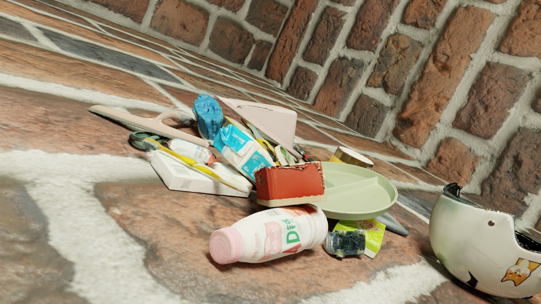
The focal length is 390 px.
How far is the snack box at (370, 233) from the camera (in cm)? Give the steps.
Edges: (338, 221), (380, 246)
True size ≈ 9.6 cm
Size in pixels = √((380 − 338)² + (246 − 221)²) = 49 px
Distance = focal length × true size ÷ size in pixels = 390 × 9.6 ÷ 49 = 76.4 cm
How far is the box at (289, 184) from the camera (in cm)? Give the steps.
Edges: (256, 188), (323, 180)
True size ≈ 10.7 cm
Size in pixels = √((323 − 256)² + (188 − 180)²) = 67 px
Distance = focal length × true size ÷ size in pixels = 390 × 10.7 ÷ 67 = 62.3 cm
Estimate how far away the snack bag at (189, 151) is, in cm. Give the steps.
Edges: (169, 140), (216, 161)
True size ≈ 8.8 cm
Size in pixels = √((216 − 169)² + (161 − 140)²) = 51 px
Distance = focal length × true size ÷ size in pixels = 390 × 8.8 ÷ 51 = 67.3 cm
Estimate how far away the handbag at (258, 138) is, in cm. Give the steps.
Edges: (224, 115), (292, 161)
True size ≈ 20.8 cm
Size in pixels = √((292 − 224)² + (161 − 115)²) = 82 px
Distance = focal length × true size ÷ size in pixels = 390 × 20.8 ÷ 82 = 98.9 cm
